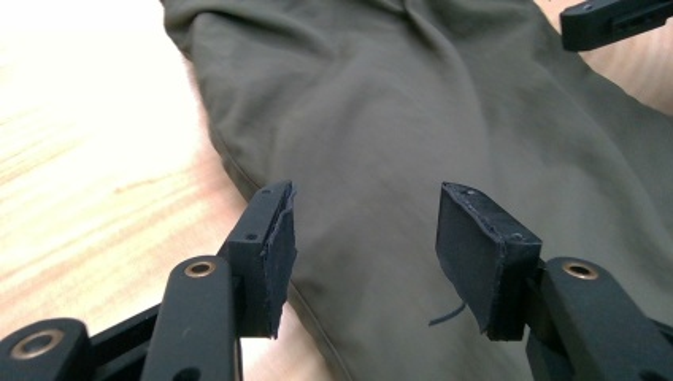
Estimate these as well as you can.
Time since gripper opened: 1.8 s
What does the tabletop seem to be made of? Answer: Light-coloured wood
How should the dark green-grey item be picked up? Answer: Pinch a fold and lift gently
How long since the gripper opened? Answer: The gripper opened 1.8 s ago.
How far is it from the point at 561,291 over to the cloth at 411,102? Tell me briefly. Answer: Close to 14.9cm.
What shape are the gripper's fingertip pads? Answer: They are blocky and roughly rectangular, with angled edges.
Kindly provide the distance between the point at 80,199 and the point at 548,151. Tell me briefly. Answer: The distance is about 25.4cm.
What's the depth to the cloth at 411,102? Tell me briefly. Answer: 19.3cm.
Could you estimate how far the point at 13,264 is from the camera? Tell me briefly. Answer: I'd say 14.7cm.
